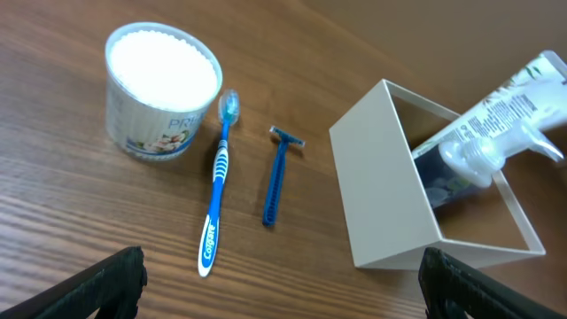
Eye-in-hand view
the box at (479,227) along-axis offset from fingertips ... 0.20 m
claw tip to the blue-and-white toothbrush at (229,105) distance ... 0.23 m
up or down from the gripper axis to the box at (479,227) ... down
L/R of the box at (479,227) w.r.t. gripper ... right
